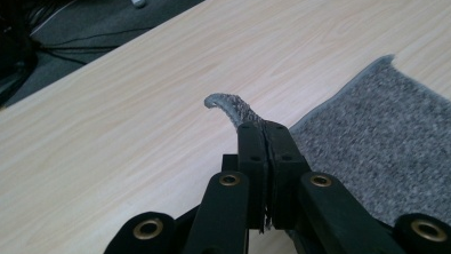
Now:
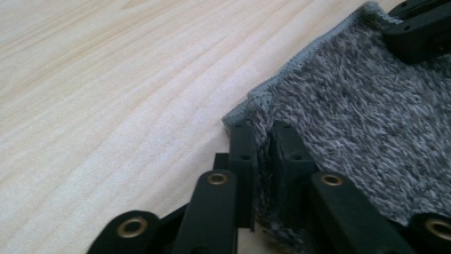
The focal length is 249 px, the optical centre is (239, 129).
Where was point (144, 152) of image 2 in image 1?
hidden
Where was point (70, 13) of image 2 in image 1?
[243, 79]
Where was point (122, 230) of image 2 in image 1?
on the gripper
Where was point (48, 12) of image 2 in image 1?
[232, 79]
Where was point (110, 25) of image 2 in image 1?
[265, 85]
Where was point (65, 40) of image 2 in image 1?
[244, 94]
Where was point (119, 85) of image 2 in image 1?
[275, 117]
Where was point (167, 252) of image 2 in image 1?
on the gripper
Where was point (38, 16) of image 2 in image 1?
[228, 81]
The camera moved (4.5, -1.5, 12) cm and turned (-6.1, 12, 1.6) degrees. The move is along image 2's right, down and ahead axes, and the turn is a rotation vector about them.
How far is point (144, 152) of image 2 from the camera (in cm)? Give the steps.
Same point in image 1: hidden, so can't triangulate
Estimated depth: about 11.4 cm
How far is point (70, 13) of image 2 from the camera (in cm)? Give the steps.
Same point in image 1: (243, 79)
Lens distortion: small
With the camera's turn undone = (243, 79) rotated by (6.1, -12, -1.6) degrees = (188, 50)
Shift in x = 188 - 70 = 118 px
Pixels from centre = 188 - 239 = -51 px
Depth = (focal length * move right - pixels from centre * move ahead) / shift = (249 * 4.5 - (-51) * 12) / 118 = (1120.5 - (-612)) / 118 = 1732.5 / 118 = 14.7 cm
